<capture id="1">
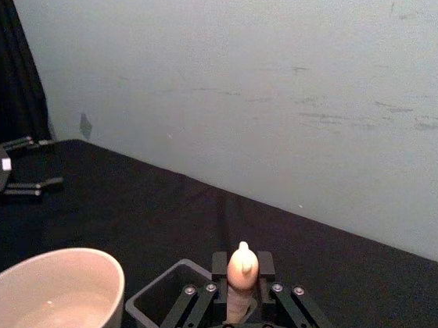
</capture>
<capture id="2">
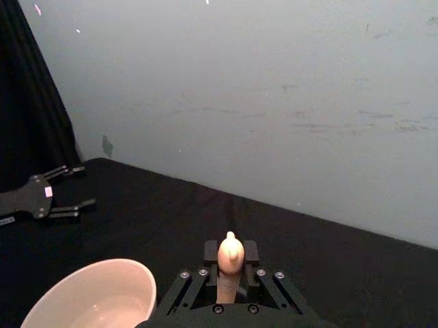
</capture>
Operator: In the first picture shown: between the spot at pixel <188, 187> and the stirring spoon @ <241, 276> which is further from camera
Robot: spot at pixel <188, 187>
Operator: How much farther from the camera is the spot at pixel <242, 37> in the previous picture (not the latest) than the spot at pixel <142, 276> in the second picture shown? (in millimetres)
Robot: 131
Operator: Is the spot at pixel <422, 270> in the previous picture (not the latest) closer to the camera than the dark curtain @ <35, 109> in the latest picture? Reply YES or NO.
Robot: YES.
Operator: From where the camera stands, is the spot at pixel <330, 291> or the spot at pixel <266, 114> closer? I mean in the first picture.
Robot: spot at pixel <330, 291>
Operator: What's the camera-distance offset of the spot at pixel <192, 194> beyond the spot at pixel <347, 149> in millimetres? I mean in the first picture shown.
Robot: 149
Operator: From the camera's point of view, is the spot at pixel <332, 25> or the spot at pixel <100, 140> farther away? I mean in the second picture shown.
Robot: spot at pixel <100, 140>
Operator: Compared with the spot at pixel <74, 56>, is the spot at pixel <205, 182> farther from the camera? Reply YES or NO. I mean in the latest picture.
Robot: NO.
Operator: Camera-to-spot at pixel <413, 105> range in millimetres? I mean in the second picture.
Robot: 318
